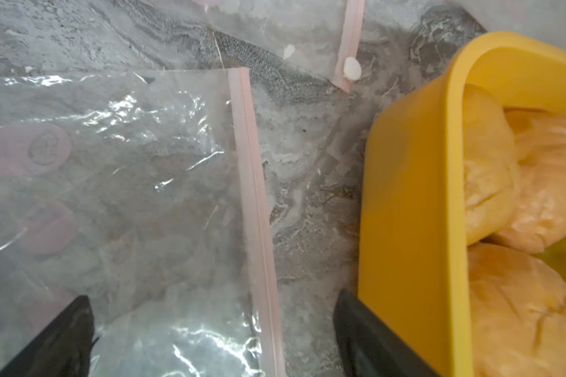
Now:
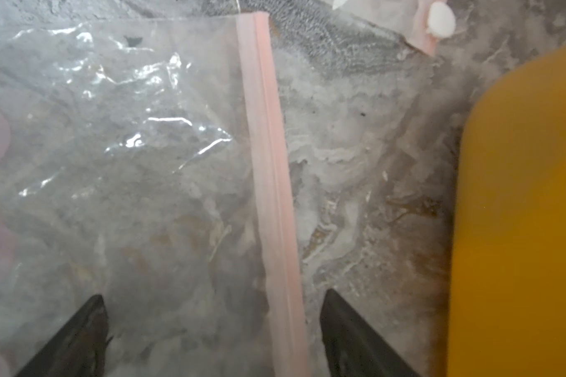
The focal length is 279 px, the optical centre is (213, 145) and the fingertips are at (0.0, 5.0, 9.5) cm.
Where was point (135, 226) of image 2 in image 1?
[153, 207]
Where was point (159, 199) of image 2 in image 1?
[170, 189]
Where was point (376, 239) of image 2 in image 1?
[313, 213]
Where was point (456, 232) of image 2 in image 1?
[362, 208]
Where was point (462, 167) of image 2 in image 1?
[366, 165]
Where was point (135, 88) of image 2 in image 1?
[158, 116]
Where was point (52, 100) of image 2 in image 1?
[97, 123]
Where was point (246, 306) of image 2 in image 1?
[229, 258]
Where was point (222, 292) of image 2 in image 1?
[212, 250]
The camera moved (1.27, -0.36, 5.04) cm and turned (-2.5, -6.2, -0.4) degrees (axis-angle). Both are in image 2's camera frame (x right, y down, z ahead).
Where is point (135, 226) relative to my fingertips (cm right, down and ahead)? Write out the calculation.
In image 1: (153, 207)
Lens distortion: small
Corrected for the turn = (153, 207) rotated by (2.5, 6.2, 0.4) degrees = (184, 193)
Disparity in x = 184 - 135 = 49 px
Pixels from centre = 184 - 213 = -29 px
Depth = (focal length · move right - pixels from centre · move ahead) / disparity = (279 · 1.27 - (-29) · 5.04) / 49 = (354.33 - (-146.16)) / 49 = 500.49 / 49 = 10.2 cm
Right of the camera ≈ -2.9 cm
Down from the camera ≈ 2.8 cm
From the fingertips = (right, down, depth) - fingertips = (-2.9, 2.8, 10.2) - (0.0, 5.0, 9.5) = (-2.9, -2.2, 0.7) cm
Would closing now pinch that exact spot? no
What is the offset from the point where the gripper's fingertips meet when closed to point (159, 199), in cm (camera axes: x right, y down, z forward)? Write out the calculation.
In image 1: (170, 189)
Lens distortion: small
Corrected for the turn = (170, 189) rotated by (2.5, 6.2, 0.4) degrees = (200, 176)
Disparity in x = 200 - 159 = 41 px
Pixels from centre = 200 - 213 = -13 px
Depth = (focal length · move right - pixels from centre · move ahead) / disparity = (279 · 1.27 - (-13) · 5.04) / 41 = (354.33 - (-65.52)) / 41 = 419.85 / 41 = 10.2 cm
Right of the camera = (x - centre x) · depth / focal length = (159 - 213) · 10.2 / 279 = -2.0 cm
Down from the camera = (y - centre y) · depth / focal length = (199 - 145) · 10.2 / 279 = 2.0 cm
From the fingertips = (right, down, depth) - fingertips = (-2.0, 2.0, 10.2) - (0.0, 5.0, 9.5) = (-2.0, -3.0, 0.7) cm
Would closing now pinch that exact spot? no
